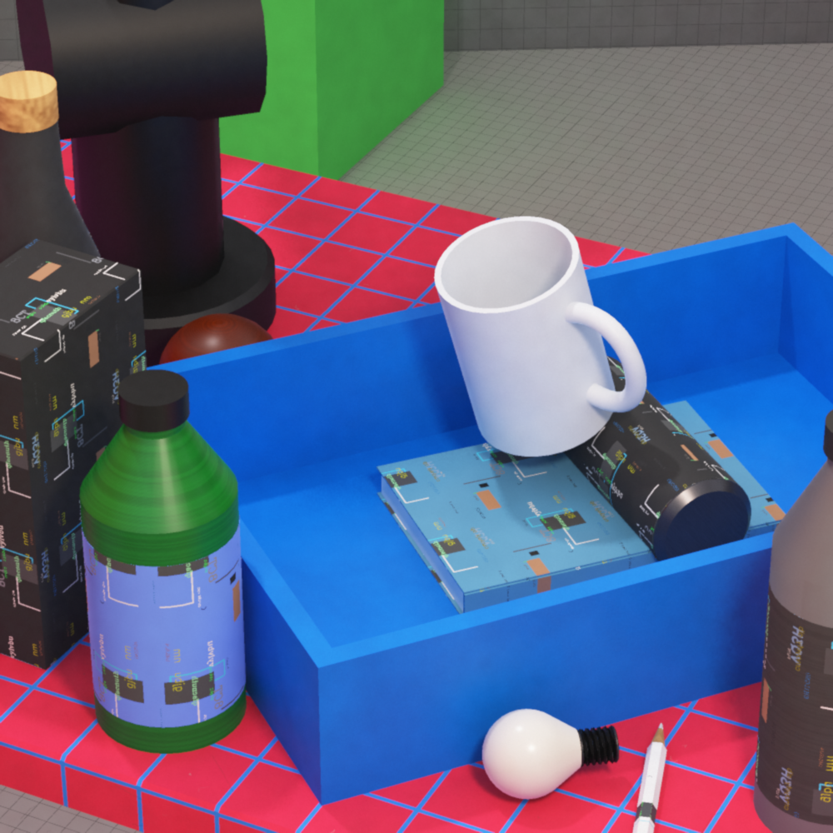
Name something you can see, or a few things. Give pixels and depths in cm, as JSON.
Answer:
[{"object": "bottle", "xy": [163, 576], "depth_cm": 130.5}, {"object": "box", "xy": [56, 430], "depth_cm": 135.9}]

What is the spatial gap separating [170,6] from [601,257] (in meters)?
0.32

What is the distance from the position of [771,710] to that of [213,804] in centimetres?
24.6

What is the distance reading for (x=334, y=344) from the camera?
1518 mm

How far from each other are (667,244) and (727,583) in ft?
7.28

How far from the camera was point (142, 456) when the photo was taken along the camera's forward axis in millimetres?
1293

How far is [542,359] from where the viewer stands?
56.89 inches

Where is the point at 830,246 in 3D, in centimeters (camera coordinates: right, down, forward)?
(48.4, -19.8, 355.0)

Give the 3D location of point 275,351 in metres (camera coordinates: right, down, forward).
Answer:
(-0.070, -0.032, 1.506)

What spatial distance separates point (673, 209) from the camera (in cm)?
362.9

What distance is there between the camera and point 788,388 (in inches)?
63.44

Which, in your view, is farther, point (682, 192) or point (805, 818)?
point (682, 192)

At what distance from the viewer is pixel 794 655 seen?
49.41 inches

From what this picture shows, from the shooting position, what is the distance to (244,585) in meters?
1.36

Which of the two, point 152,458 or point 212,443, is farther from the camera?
point 212,443

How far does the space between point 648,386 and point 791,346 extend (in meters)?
0.08

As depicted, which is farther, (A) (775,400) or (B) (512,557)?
(A) (775,400)

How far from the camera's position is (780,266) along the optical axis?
161.4 centimetres
